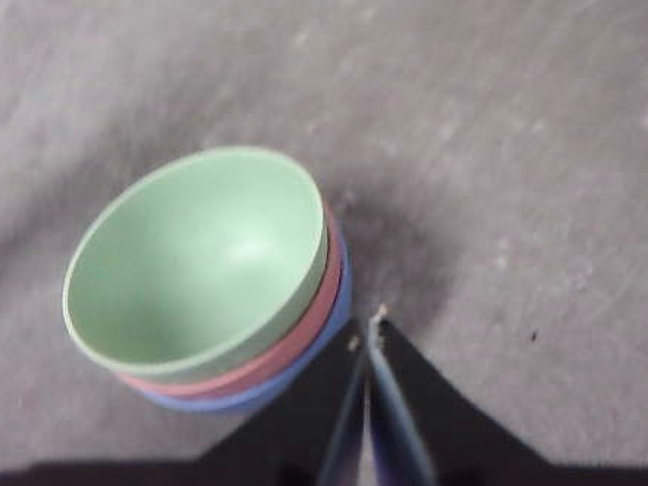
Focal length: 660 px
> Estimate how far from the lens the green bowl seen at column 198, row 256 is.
approx. 0.46 m
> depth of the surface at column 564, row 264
approx. 0.41 m
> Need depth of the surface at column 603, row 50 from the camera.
approx. 0.49 m
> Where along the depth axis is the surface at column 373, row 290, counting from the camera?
approx. 0.45 m
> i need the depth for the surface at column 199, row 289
approx. 0.46 m
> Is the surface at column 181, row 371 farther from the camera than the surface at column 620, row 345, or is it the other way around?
the surface at column 620, row 345
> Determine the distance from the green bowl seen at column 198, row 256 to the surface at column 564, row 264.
approx. 0.24 m
